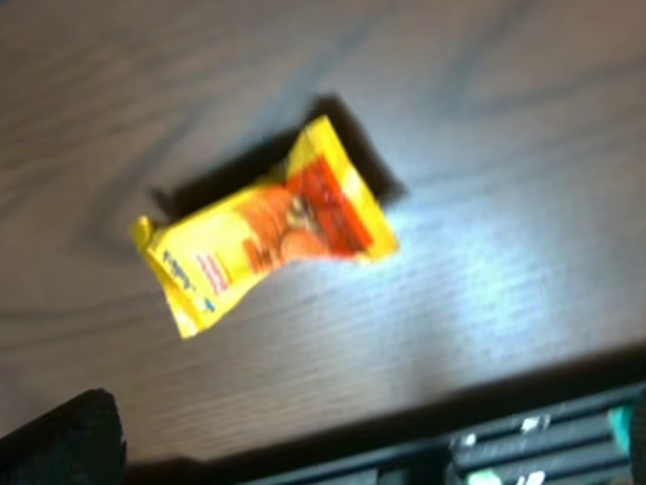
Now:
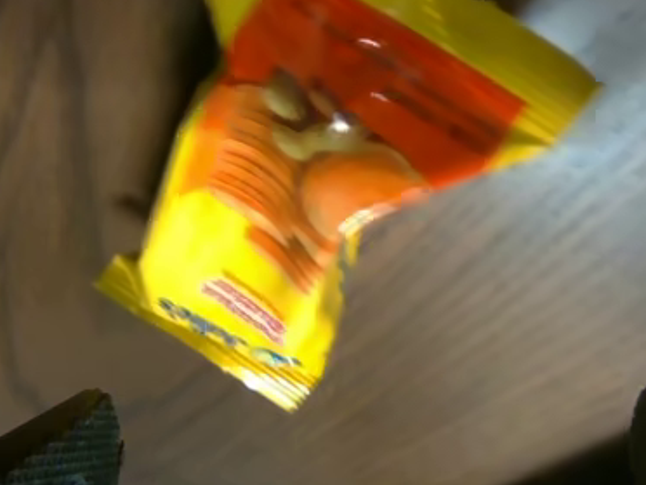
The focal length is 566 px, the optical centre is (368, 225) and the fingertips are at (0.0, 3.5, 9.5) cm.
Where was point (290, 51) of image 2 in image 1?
[308, 187]
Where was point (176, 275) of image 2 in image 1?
[185, 243]
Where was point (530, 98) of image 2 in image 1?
[375, 241]
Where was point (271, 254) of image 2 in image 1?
[249, 254]
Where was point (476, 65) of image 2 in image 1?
[364, 221]
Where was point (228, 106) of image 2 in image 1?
[276, 195]
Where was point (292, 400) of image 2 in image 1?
[186, 335]
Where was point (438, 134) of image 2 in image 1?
[341, 239]
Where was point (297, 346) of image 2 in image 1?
[225, 301]
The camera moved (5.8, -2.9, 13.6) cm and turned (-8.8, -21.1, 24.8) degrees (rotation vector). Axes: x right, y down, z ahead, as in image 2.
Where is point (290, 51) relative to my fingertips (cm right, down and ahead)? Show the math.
In image 1: (308, 187)
Lens distortion: small
With the camera's turn undone = (308, 187) rotated by (8.8, 21.1, -24.8) degrees = (484, 82)
Parallax in x = 484 − 290 = 194 px
Pixels from centre = 484 − 368 = 116 px
Depth = (focal length × move right − pixels from centre × move ahead) / parallax = (566 × 5.8 − 116 × 13.6) / 194 = (3282.8 − 1577.6) / 194 = 1705.2 / 194 = 8.8 cm
Right of the camera = (x − centre x) × depth / focal length = (290 − 368) × 8.8 / 566 = -1.2 cm
Down from the camera = (y − centre y) × depth / focal length = (51 − 225) × 8.8 / 566 = -2.7 cm
Offset = (right, down, depth) − fingertips = (-1.2, -2.7, 8.8) − (0.0, 3.5, 9.5) = (-1.2, -6.2, -0.7) cm
Between the fingers? no
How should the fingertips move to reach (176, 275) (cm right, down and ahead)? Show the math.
In image 1: (185, 243)
Lens distortion: small
With the camera's turn undone = (185, 243) rotated by (8.8, 21.1, -24.8) degrees = (398, 187)
Parallax in x = 398 − 176 = 222 px
Pixels from centre = 398 − 368 = 30 px
Depth = (focal length × move right − pixels from centre × move ahead) / parallax = (566 × 5.8 − 30 × 13.6) / 222 = (3282.8 − 408) / 222 = 2874.8 / 222 = 12.9 cm
Right of the camera = (x − centre x) × depth / focal length = (176 − 368) × 12.9 / 566 = -4.4 cm
Down from the camera = (y − centre y) × depth / focal length = (275 − 225) × 12.9 / 566 = 1.1 cm
Offset = (right, down, depth) − fingertips = (-4.4, 1.1, 12.9) − (0.0, 3.5, 9.5) = (-4.4, -2.4, 3.4) cm
Between the fingers? no
